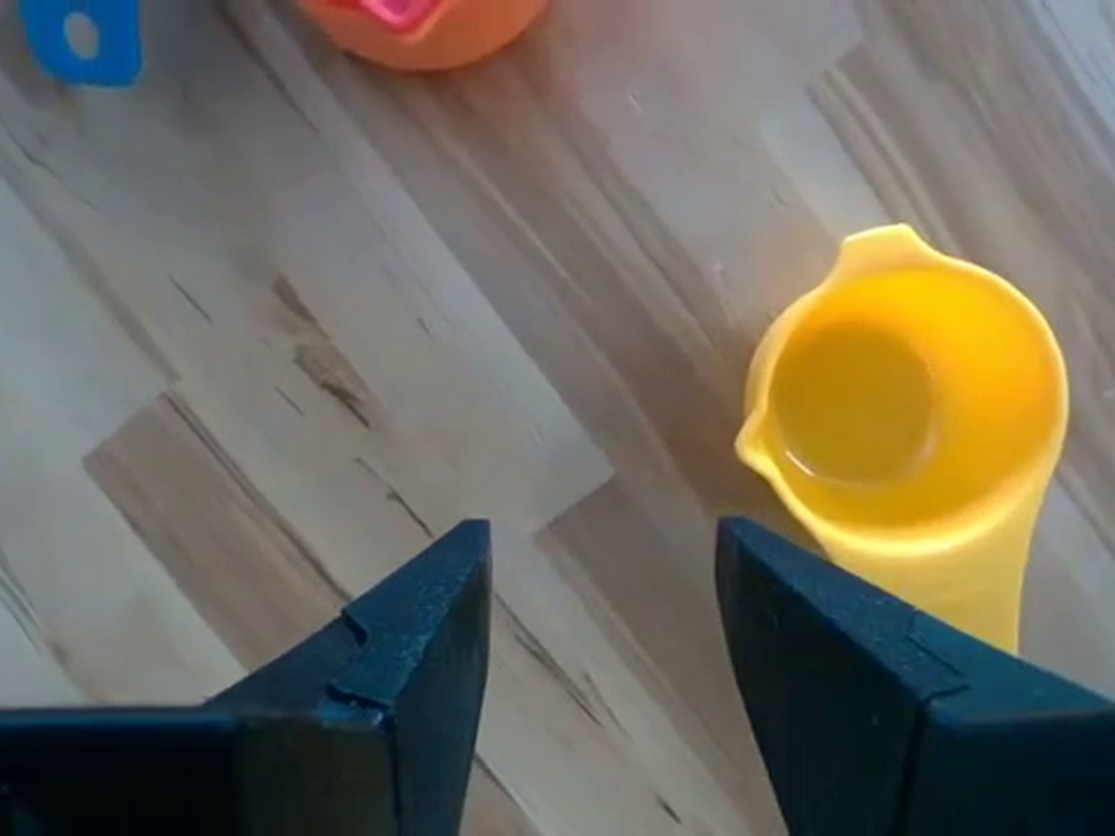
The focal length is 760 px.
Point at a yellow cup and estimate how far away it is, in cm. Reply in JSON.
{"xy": [907, 393], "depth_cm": 21.1}
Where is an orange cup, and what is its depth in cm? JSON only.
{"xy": [405, 45], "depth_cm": 17.8}
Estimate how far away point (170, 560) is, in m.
0.235
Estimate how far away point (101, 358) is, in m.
0.230
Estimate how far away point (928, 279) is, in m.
0.180
